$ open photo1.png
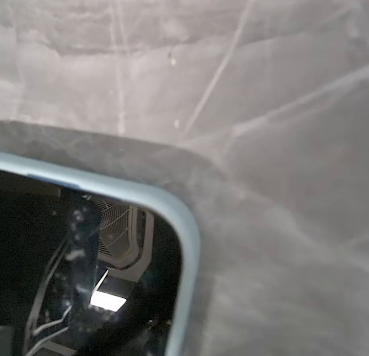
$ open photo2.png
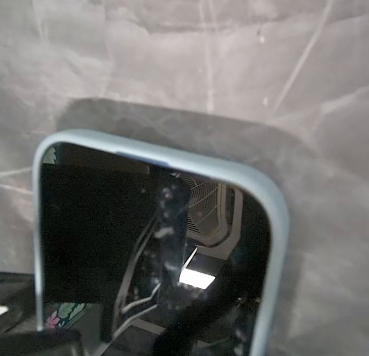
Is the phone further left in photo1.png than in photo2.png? yes
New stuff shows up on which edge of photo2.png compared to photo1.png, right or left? left
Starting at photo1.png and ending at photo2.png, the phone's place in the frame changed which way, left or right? right
